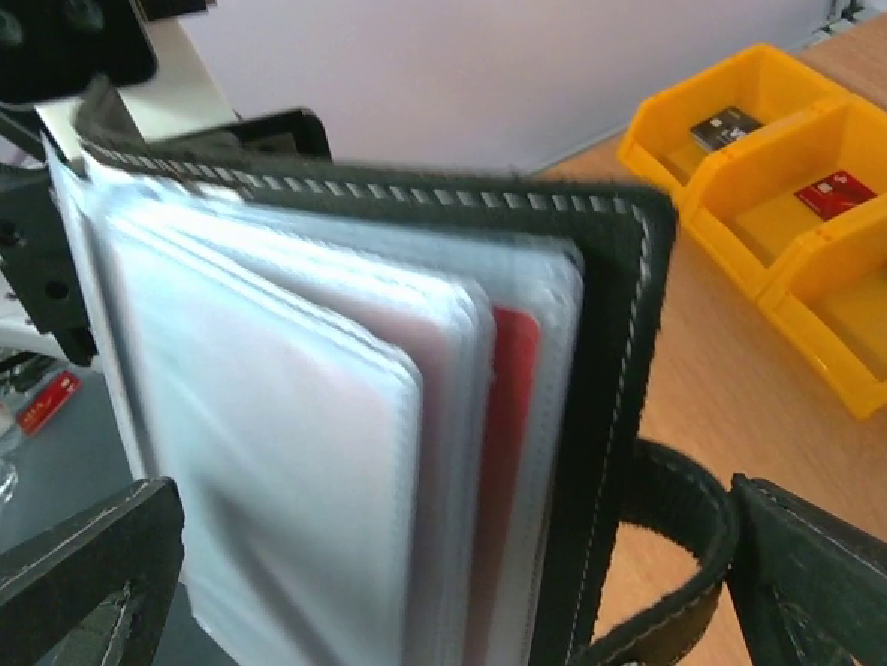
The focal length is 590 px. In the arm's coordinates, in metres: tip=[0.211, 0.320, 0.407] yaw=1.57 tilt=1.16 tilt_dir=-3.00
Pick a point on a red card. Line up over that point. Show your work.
Red card: at (512, 442)
Spot straight below the gripper: (451, 511)
Error right in the image ≈ 0.016 m
Error up in the image ≈ -0.002 m
Image right, in the arm's axes = (cos(yaw), sin(yaw)) = (cos(1.57), sin(1.57)) = (0.001, 1.000)
Image up, in the arm's axes = (-sin(yaw), cos(yaw)) = (-1.000, 0.001)
Move = error right × image right + error up × image up = 0.016 × (0.001, 1.000) + (-0.002) × (-1.000, 0.001) = (0.002, 0.016) m
Target = tip + move = (0.211, 0.320) + (0.002, 0.016) = (0.213, 0.336) m
Length of the move = √(0.002² + 0.016²) = 0.016 m
Lined up already (within 0.02 m)? 0.016 < 0.02, so yes
